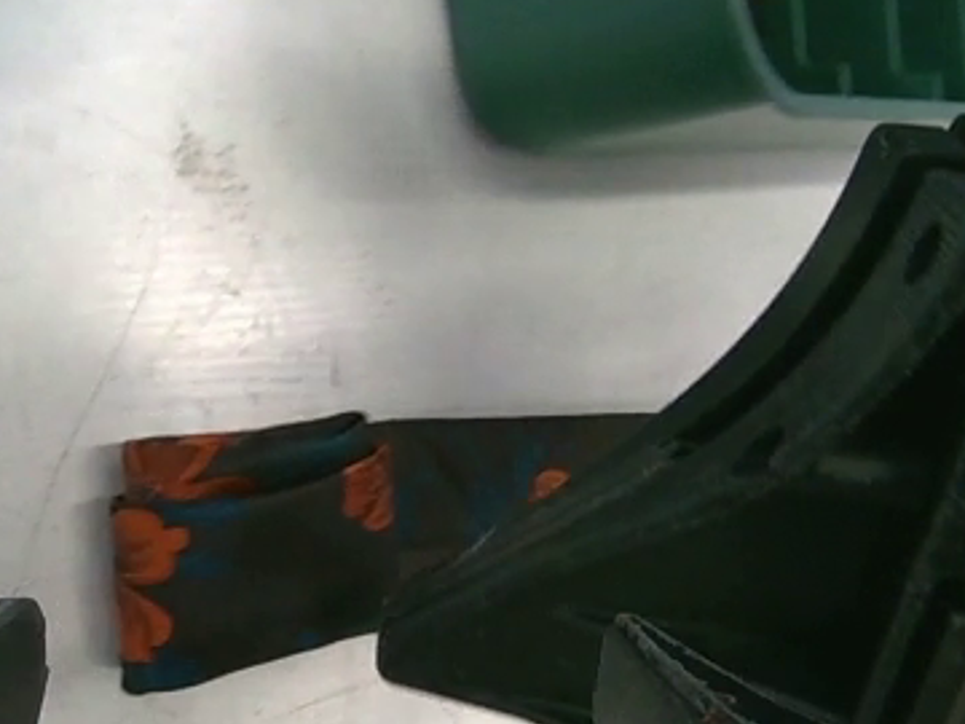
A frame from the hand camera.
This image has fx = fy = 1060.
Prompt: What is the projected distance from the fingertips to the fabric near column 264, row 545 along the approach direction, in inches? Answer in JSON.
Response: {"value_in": 1.9}

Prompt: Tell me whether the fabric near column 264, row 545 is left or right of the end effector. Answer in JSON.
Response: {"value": "left"}

